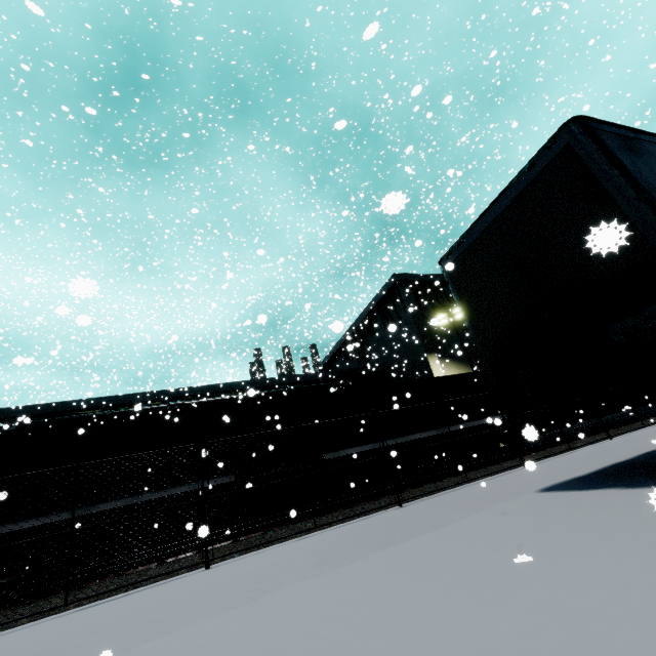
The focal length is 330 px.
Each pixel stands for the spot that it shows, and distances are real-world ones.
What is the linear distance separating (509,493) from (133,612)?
24.3 feet

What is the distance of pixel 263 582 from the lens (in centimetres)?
420

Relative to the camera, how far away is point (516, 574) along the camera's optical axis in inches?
77.0

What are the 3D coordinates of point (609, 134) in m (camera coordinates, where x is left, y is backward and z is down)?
(-3.12, -3.64, -2.14)

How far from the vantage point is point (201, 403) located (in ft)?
90.5

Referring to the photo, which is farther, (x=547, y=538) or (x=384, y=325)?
(x=384, y=325)

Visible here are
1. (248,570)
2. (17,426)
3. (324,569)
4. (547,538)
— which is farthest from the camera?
(17,426)

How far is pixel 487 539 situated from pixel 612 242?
2626mm

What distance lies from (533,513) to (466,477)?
5.56 metres

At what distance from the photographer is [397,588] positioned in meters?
2.21

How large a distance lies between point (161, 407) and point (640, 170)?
29580 mm

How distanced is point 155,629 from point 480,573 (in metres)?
3.65

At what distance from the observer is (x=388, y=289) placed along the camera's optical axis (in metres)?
30.0

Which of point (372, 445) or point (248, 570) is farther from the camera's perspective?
point (372, 445)

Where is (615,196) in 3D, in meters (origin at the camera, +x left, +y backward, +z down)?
(-2.89, -3.30, -1.32)

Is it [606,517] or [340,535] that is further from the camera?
[340,535]

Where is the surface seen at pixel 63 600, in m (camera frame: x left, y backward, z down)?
(4.12, -5.11, 4.24)

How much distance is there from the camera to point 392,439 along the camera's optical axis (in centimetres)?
1391

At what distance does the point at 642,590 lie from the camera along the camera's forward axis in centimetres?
146

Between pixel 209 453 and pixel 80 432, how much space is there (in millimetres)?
3896

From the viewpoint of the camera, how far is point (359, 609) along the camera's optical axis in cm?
202

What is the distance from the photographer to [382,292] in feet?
93.2

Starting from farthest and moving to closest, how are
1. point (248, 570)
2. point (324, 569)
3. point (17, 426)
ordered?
point (17, 426) > point (248, 570) > point (324, 569)
